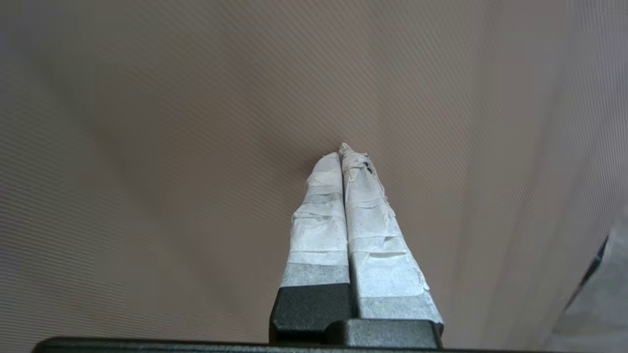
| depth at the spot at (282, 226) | 0.20 m |
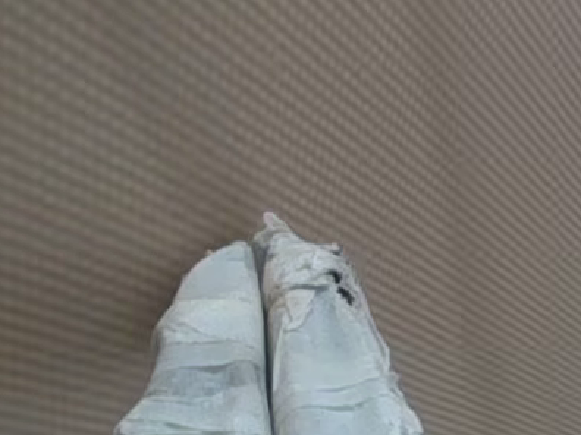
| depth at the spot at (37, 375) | 0.14 m |
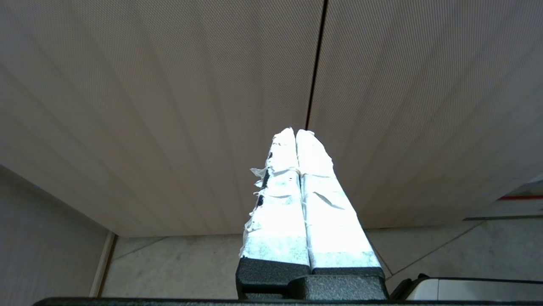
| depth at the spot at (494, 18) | 0.22 m |
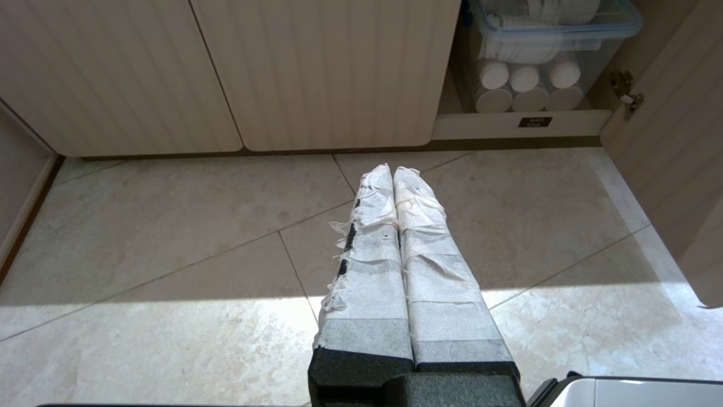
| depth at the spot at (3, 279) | 0.78 m |
